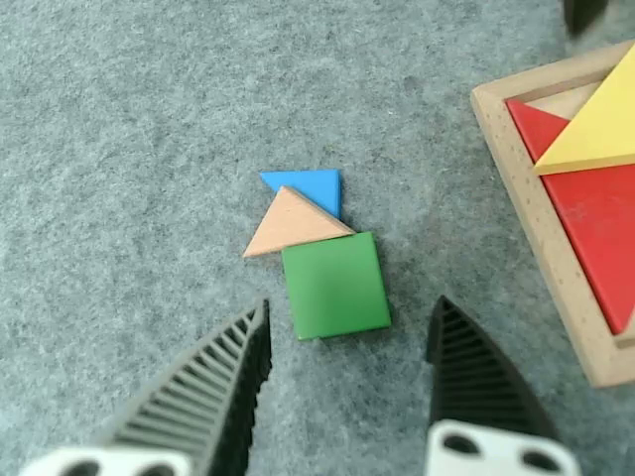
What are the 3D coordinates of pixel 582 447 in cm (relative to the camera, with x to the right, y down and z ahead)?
(7.9, 6.1, 13.2)

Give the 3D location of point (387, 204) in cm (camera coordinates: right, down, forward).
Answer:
(2.6, -1.4, 16.6)

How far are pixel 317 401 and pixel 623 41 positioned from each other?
17.0cm

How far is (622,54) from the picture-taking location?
0.159 meters

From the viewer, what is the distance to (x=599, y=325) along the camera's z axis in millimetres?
139

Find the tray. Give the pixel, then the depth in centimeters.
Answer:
[548,228], 15.0 centimeters

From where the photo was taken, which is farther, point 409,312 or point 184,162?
point 184,162

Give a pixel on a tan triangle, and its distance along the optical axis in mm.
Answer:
(295, 224), 155 mm

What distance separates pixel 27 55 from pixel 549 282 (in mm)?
261

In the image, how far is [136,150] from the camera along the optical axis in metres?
0.197

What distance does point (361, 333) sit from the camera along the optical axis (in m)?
0.154

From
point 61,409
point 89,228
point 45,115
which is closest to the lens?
point 61,409

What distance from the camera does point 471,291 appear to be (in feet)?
0.495

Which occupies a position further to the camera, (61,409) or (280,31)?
(280,31)

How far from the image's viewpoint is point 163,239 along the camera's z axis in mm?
181

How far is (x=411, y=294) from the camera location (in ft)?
0.507

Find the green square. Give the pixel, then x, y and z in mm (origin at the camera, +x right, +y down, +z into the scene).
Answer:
(334, 285), at (6, 15, 149)

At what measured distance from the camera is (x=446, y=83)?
0.572 feet

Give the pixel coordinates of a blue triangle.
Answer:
(306, 184)

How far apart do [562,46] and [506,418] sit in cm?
14.9

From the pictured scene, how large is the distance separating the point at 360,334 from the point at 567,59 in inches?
4.88
